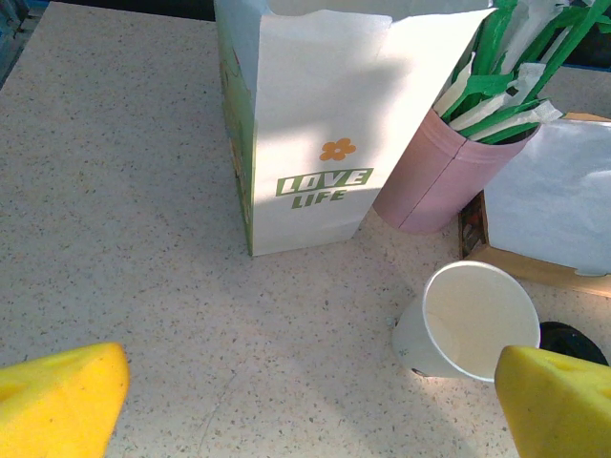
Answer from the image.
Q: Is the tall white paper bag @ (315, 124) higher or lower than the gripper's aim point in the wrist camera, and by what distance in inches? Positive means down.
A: -1
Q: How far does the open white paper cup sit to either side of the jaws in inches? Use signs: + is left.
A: -6
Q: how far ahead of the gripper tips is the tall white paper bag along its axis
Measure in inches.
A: 6
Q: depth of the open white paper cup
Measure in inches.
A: 13
